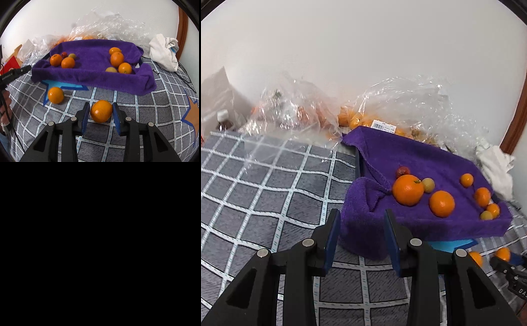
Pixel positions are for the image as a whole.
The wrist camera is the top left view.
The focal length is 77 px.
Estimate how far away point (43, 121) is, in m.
0.105
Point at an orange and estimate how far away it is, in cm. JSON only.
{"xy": [101, 111], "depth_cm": 9.8}
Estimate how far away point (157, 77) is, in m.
0.168
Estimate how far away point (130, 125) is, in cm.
6.4
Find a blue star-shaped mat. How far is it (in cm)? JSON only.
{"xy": [69, 85], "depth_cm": 16.6}
